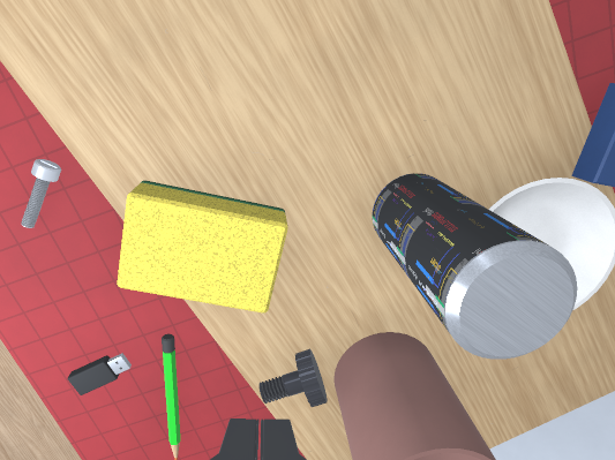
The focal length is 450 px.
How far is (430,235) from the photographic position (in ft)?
0.70

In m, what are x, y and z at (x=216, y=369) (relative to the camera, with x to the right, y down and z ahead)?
(-0.069, 0.105, 0.336)

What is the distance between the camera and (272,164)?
0.29 meters

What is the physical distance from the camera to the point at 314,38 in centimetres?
26.8

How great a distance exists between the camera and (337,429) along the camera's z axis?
0.36m

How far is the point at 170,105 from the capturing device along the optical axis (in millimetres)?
272

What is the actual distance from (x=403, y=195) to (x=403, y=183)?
0.02 m

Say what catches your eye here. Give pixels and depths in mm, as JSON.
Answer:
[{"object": "pencil", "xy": [171, 392], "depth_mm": 329}, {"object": "can", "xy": [475, 268], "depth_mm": 177}, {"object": "mug", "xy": [404, 428], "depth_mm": 250}, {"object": "bolt", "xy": [297, 382], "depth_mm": 314}, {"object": "bowl", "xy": [569, 226], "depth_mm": 318}, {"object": "plug", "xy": [98, 372], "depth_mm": 317}]

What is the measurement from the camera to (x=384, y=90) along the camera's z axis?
0.925 ft

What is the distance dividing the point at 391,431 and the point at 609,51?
10.28 inches

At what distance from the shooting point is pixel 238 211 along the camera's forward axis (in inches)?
10.55

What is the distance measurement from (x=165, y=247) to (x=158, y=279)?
22mm

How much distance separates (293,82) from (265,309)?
140 millimetres

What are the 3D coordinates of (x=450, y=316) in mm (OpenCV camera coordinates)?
(57, 35, 184)

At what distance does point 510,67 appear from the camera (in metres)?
0.28
